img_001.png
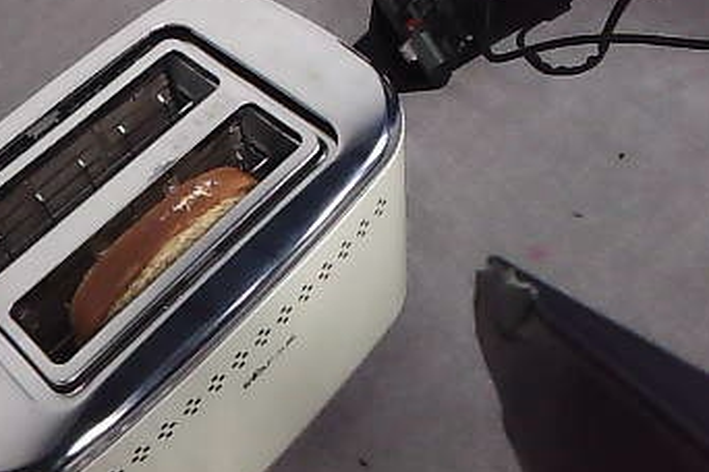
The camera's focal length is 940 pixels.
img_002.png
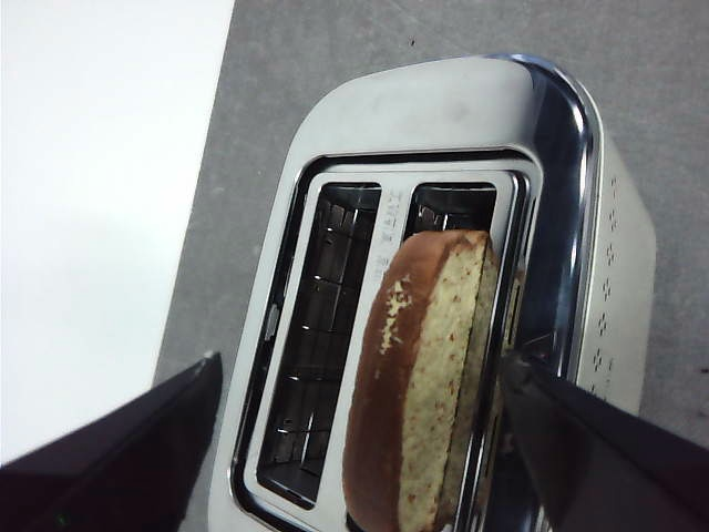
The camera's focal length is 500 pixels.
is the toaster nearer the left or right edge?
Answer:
right
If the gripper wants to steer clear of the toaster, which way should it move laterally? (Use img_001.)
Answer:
right
